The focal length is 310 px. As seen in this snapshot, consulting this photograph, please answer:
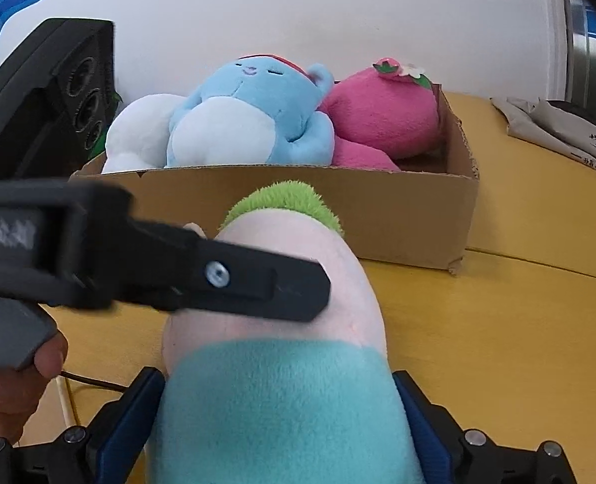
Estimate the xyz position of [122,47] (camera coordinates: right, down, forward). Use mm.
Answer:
(-691, -847, 938)

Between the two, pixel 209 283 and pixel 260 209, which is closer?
pixel 209 283

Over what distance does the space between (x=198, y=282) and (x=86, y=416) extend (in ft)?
0.622

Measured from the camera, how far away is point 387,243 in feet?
0.732

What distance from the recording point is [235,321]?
9.3 centimetres

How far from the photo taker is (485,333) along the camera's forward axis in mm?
177

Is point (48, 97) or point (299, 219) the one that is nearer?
point (48, 97)

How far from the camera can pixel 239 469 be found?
0.205 feet

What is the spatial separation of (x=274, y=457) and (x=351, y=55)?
0.998 m

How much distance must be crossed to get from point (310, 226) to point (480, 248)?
7.79 inches

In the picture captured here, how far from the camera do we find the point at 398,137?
30.5cm

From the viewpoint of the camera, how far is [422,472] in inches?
2.68

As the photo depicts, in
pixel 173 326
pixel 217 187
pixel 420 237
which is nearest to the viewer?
pixel 173 326

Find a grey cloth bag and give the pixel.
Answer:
(561, 130)

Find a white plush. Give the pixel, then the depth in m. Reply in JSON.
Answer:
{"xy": [131, 130], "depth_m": 0.310}

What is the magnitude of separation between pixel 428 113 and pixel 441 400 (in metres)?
0.280

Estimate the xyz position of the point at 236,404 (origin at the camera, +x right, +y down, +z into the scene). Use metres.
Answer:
(-0.017, 0.045, 0.075)

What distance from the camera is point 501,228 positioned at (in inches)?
10.22

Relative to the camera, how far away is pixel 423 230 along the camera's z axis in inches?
8.08

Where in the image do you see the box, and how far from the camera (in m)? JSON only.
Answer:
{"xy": [371, 210], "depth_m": 0.208}
